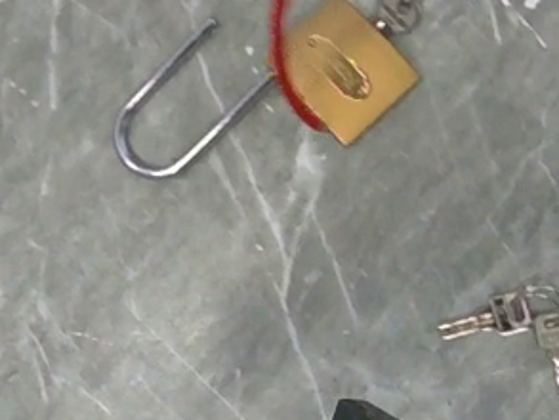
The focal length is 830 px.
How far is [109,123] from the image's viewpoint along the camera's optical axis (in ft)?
1.367

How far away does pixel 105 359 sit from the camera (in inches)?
16.08

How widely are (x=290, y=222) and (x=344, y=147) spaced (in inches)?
1.69

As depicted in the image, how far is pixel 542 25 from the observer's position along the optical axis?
1.347ft

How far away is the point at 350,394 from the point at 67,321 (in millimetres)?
146

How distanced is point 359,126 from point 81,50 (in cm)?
14.4

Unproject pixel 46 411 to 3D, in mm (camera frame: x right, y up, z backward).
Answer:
(-120, -104, -408)

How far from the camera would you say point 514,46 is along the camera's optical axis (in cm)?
41.1

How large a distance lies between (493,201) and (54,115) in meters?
0.217

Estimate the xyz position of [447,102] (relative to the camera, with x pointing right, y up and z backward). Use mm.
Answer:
(75, 48, -410)

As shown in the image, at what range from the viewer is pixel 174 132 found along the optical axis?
0.415m

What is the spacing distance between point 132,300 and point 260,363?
0.071 meters

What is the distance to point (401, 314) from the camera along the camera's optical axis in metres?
0.404

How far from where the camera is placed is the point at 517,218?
1.329 ft

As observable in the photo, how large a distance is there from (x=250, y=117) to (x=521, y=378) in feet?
0.579

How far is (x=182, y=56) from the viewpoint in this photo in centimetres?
41.4

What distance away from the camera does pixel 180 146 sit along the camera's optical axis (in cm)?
41.4

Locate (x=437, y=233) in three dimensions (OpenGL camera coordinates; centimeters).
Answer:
(7.2, -1.2, -40.6)
